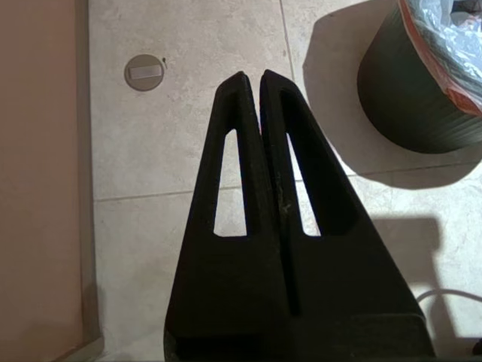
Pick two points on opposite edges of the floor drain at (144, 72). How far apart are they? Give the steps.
Real size ≈ 5.7 cm
Endpoints: (125, 72), (163, 72)
Size in pixels = 163 - 125 = 38 px
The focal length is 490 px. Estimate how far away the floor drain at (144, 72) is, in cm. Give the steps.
Depth = focal length · real size / size in pixels = 490 · 5.7 / 38 = 73.5 cm
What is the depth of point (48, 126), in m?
0.522
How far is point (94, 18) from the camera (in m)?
0.759
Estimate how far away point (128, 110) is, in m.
0.704
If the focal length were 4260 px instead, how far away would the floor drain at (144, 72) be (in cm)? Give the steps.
Depth = focal length · real size / size in pixels = 4260 · 5.7 / 38 = 639.0 cm
